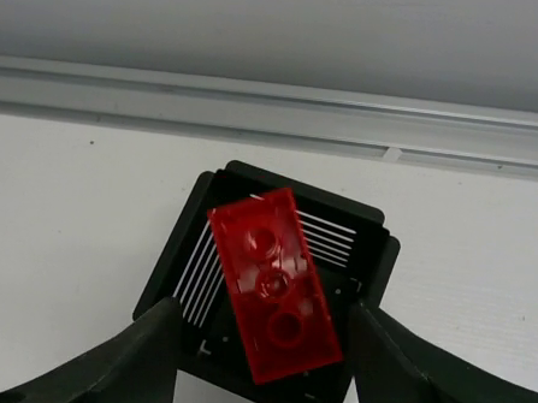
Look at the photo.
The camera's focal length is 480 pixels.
Would the part of the black bin at [183, 247] survive a crop that discards the left half of the image? Answer: No.
Suppose the planner mirrors the frame horizontally. Which side, left or right, holds the black bin at [183, 247]? Answer: Right.
